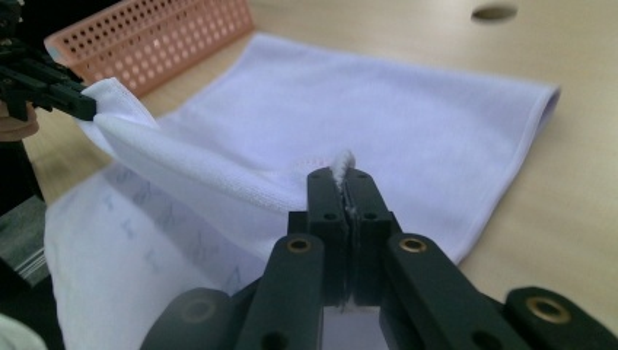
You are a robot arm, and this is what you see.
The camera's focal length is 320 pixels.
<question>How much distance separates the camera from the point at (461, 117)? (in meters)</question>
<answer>Roughly 0.278 m</answer>
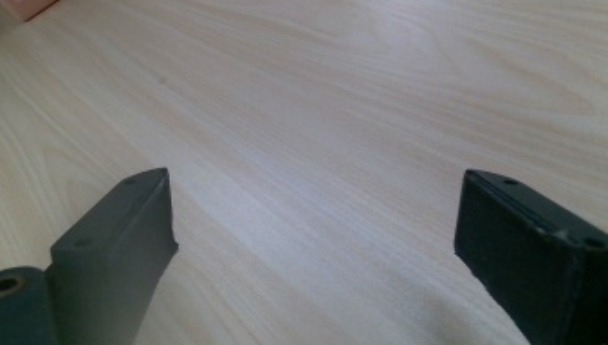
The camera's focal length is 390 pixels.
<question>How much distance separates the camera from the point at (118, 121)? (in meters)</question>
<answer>Roughly 0.229 m</answer>
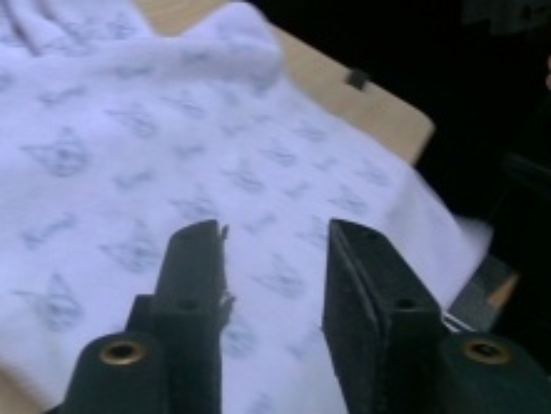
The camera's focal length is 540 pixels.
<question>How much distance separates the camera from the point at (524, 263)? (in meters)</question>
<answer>Roughly 0.514 m</answer>
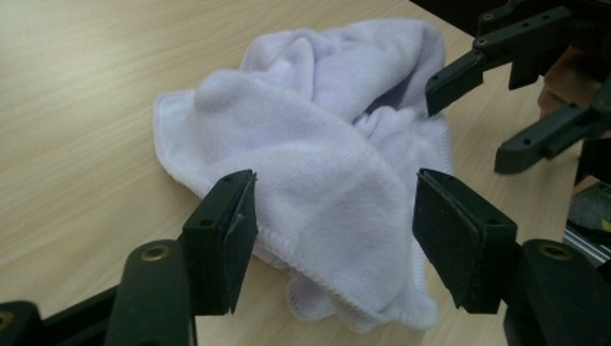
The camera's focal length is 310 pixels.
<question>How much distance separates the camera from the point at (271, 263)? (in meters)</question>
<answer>Roughly 0.193 m</answer>
